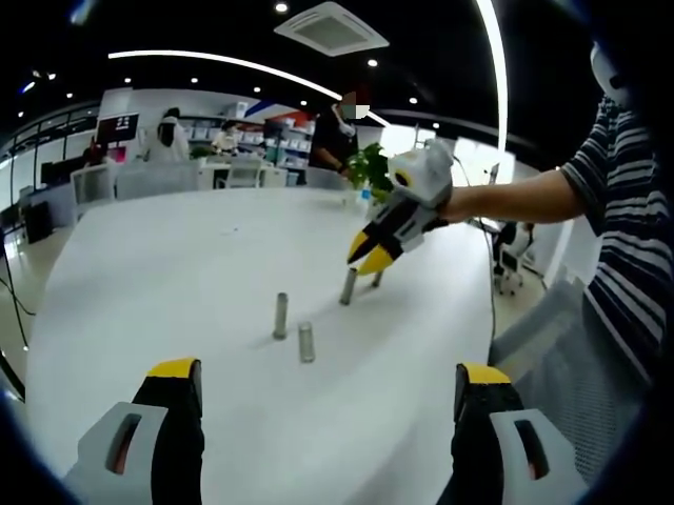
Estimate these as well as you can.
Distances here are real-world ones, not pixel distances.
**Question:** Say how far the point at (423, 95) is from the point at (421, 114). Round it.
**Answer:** About 2 feet.

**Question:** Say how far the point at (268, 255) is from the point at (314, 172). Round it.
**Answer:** About 4 feet.

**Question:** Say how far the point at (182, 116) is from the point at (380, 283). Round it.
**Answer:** About 16 feet.

